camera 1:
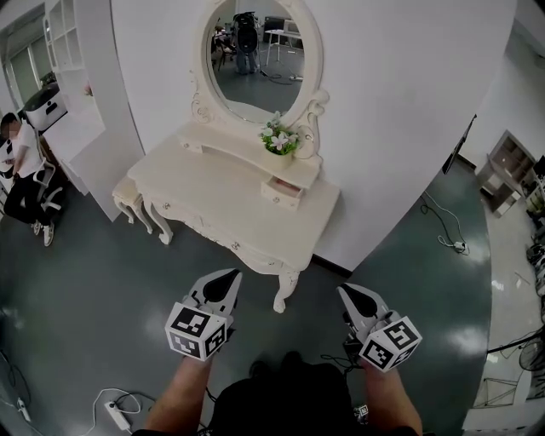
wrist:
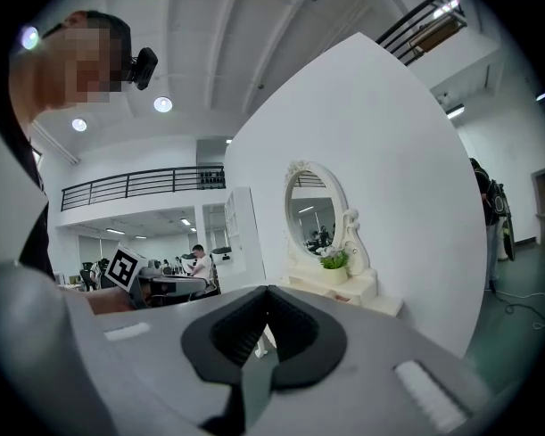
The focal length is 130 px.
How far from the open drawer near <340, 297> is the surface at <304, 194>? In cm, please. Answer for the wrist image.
~68.5 cm.
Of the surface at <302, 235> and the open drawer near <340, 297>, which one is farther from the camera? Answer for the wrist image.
The surface at <302, 235>.
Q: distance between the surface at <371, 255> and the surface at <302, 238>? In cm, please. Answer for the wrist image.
~53.9 cm.
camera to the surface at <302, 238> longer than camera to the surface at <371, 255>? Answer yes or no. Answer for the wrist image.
Yes.
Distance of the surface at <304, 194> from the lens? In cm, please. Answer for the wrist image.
~95.5 cm.
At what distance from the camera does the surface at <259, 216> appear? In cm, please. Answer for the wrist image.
~172.9 cm.
